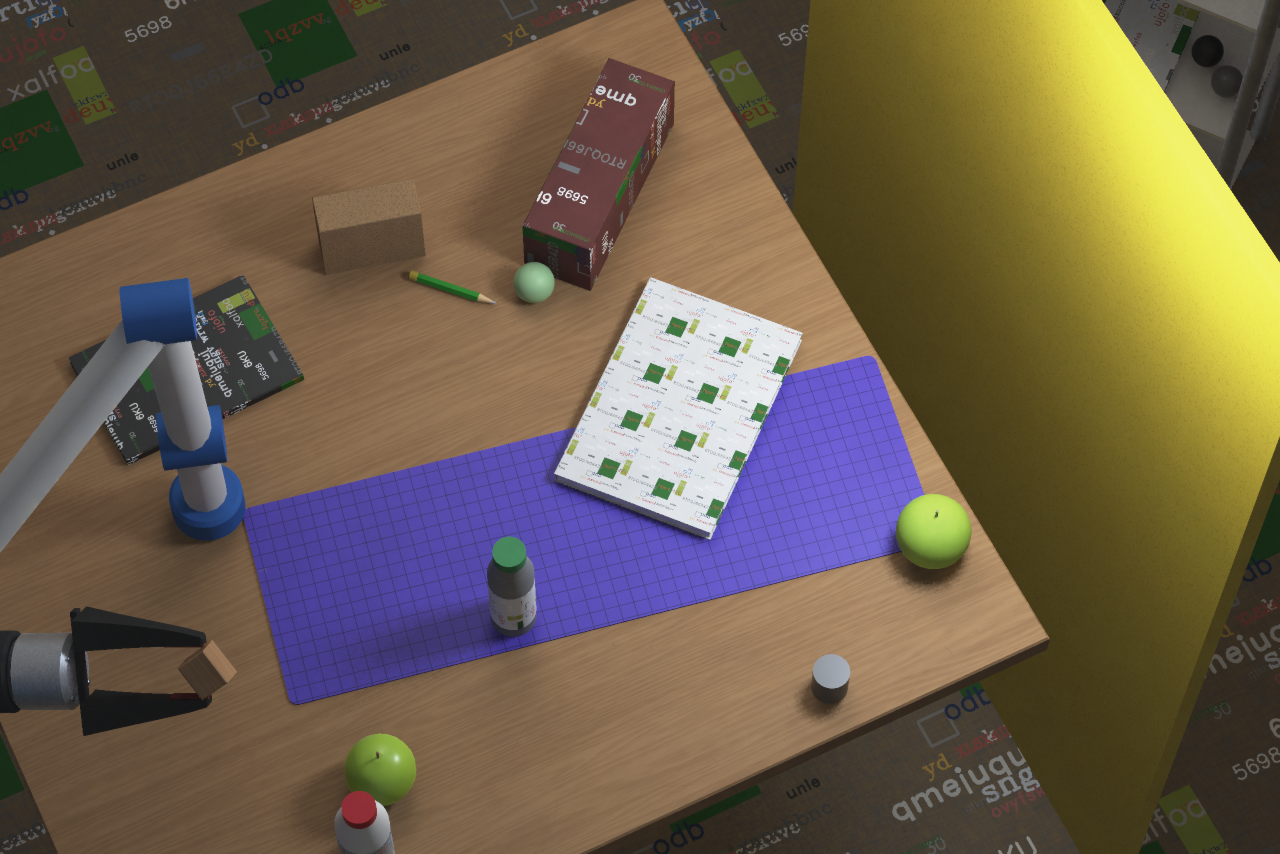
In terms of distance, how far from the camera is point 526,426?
10.498ft

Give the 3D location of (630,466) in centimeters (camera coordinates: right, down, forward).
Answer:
(-0.9, 3.7, 316.1)

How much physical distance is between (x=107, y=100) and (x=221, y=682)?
183.3 cm

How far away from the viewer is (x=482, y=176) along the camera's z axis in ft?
10.93

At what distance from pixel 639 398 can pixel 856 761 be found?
961 millimetres

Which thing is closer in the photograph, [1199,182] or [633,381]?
[1199,182]

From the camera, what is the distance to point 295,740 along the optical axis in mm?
3048

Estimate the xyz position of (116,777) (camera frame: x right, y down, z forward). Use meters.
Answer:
(-0.471, 0.316, 3.030)

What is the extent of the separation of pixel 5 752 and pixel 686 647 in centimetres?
123.7

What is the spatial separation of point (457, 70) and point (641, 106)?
1237 millimetres

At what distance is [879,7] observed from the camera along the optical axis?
134.56 inches

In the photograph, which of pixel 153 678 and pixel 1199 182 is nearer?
pixel 1199 182

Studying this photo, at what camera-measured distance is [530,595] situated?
303.7 cm

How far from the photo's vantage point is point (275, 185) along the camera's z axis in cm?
332.5

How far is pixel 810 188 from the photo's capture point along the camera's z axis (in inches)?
153.16

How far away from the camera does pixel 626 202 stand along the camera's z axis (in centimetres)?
328.0

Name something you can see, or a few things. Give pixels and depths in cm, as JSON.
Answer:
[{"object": "book", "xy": [678, 408], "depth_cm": 319.0}, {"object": "pencil", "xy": [448, 287], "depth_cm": 326.1}]

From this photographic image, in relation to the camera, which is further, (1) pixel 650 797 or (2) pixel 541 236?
(2) pixel 541 236
